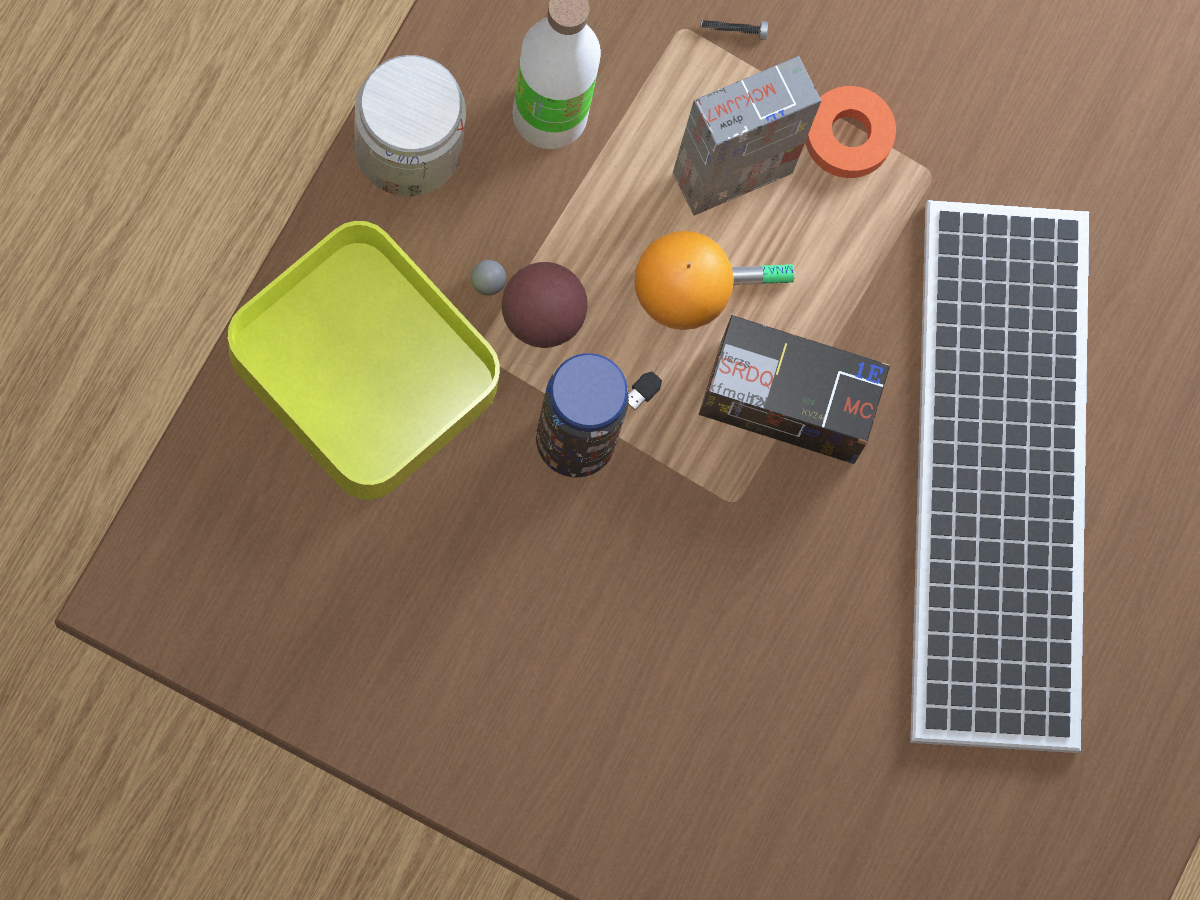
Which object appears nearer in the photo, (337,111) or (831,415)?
(831,415)

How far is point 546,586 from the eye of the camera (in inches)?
106.32

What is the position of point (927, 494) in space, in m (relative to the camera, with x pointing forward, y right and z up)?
(2.726, 0.254, -0.035)

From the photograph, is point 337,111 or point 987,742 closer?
point 987,742

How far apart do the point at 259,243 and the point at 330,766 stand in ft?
3.442

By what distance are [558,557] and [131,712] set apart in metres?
0.889

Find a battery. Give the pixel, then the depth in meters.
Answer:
(763, 274), 2.759 meters

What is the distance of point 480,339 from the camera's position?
2693mm

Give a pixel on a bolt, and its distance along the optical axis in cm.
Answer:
(738, 27), 281.3 cm

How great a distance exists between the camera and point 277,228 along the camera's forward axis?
3.596m

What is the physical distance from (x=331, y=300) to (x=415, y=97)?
17.8 cm

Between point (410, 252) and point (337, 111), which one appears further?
point (337, 111)

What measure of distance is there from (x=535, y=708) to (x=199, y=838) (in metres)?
0.856

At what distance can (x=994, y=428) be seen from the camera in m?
2.740

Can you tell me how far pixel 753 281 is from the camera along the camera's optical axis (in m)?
2.761

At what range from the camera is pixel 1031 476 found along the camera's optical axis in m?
2.733

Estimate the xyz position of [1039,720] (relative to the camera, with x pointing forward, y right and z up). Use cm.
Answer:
(268.6, 33.6, -20.7)

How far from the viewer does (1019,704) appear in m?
2.688

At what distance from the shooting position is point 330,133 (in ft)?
11.895
